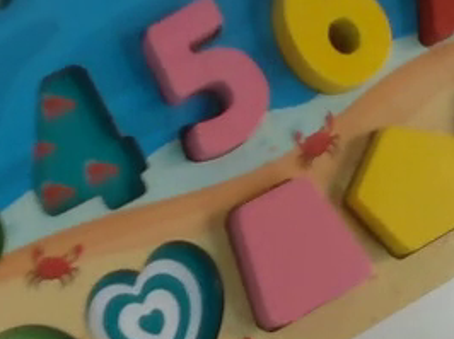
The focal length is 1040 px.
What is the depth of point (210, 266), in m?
0.274
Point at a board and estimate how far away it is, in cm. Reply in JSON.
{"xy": [55, 159], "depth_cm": 26.6}
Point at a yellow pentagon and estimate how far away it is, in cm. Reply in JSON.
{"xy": [408, 193], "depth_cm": 28.2}
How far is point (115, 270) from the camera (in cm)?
26.7
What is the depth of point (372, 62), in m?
0.283
